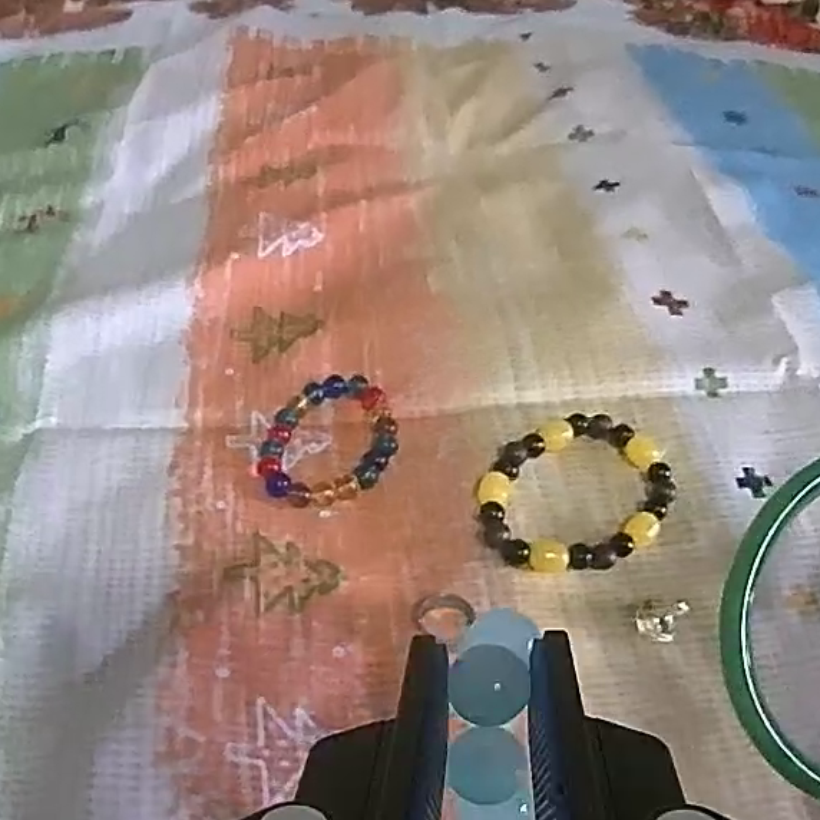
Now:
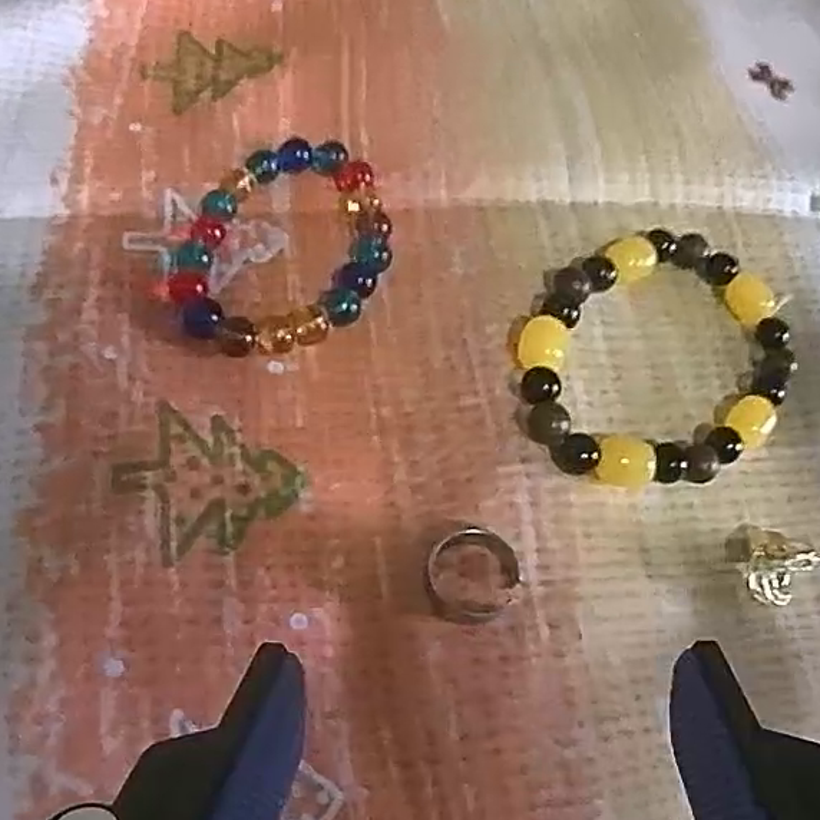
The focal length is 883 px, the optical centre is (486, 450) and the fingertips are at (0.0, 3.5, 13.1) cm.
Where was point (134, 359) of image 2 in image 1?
[236, 508]
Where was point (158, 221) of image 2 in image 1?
[247, 429]
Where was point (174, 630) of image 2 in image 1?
[261, 653]
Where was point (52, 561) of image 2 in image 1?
[186, 615]
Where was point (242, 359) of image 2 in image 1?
[305, 508]
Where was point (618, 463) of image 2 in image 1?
[544, 557]
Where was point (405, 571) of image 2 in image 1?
[406, 624]
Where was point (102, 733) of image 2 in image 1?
[214, 708]
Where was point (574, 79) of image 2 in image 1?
[521, 322]
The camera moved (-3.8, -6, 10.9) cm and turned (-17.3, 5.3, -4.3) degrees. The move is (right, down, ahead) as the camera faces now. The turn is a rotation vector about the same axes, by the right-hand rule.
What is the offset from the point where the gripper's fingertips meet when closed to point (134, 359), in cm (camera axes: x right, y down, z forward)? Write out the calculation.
Match in image 1: (236, 508)
Lens distortion: significant, but it mostly cancels in the depth
Without the rotation = (236, 508) rotated by (17.3, -5.3, 4.3) degrees = (142, 211)
Parallax in y = 211 - 359 = -148 px
Pixels from centre = 211 - 450 = -239 px
Depth = (focal length * move down - pixels from centre * move ahead) / parallax = (883 * (-6) - (-239) * 10.9) / (-148) = (-5298 - (-2605.1)) / (-148) = -2692.9 / (-148) = 18.2 cm
Right of the camera ~ -7.7 cm
Down from the camera ~ -2.0 cm
Offset = (right, down, depth) - fingertips = (-7.7, -2.0, 18.2) - (0.0, 3.5, 13.1) = (-7.7, -5.5, 5.1) cm
Would the fingertips close on that exact spot? no
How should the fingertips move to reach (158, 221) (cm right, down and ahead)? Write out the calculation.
Match in image 1: (247, 429)
Lens distortion: too large to triangulate
Depth by eye ~ 21.0 cm
Right of the camera ~ -8.4 cm
Down from the camera ~ -5.9 cm
Offset = (right, down, depth) - fingertips = (-8.4, -5.9, 21.0) - (0.0, 3.5, 13.1) = (-8.4, -9.4, 7.9) cm
Would the fingertips close on that exact spot? no
